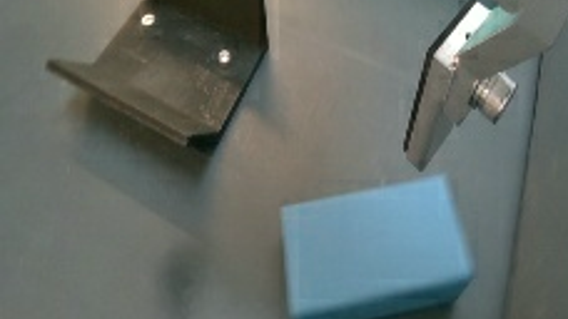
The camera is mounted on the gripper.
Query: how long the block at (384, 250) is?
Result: 10.0 centimetres
